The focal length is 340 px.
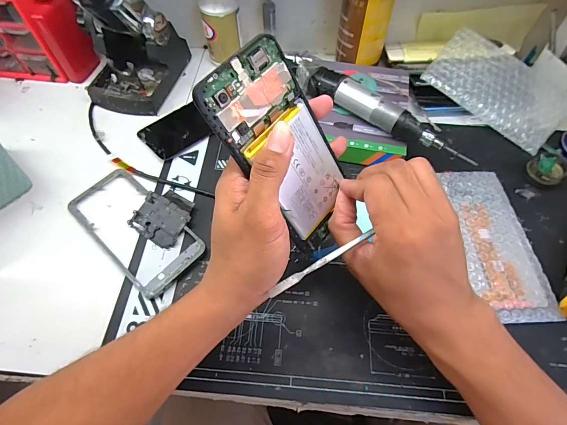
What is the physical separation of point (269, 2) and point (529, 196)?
1.331 feet

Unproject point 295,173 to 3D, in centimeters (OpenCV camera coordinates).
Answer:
(0.9, -3.0, 26.2)

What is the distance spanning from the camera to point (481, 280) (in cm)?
33.0

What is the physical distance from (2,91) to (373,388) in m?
0.620

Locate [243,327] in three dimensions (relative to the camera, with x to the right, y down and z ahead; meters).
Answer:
(-0.037, 0.107, 0.318)

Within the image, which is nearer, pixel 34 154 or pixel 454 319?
pixel 454 319

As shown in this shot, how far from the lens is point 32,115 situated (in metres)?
0.469

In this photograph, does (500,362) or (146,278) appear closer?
(500,362)

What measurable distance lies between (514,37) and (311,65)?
0.299 meters

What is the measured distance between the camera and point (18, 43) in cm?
47.1

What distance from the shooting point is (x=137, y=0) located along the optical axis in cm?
40.3

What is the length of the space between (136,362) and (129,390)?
0.76 inches

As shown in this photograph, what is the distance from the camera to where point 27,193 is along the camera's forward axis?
0.401m

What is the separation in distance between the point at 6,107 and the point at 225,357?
472mm

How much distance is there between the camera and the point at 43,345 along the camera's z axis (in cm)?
31.6

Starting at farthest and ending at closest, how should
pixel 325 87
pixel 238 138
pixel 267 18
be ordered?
pixel 267 18 > pixel 325 87 > pixel 238 138

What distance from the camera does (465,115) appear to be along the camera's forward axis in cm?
45.3

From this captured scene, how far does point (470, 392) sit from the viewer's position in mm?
244

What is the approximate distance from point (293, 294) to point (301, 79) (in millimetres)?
259

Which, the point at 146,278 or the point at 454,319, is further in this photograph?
the point at 146,278

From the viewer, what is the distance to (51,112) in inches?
18.60

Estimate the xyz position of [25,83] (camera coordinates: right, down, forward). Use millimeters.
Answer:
(-378, -188, 499)

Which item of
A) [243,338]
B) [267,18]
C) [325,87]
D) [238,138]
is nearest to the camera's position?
[238,138]
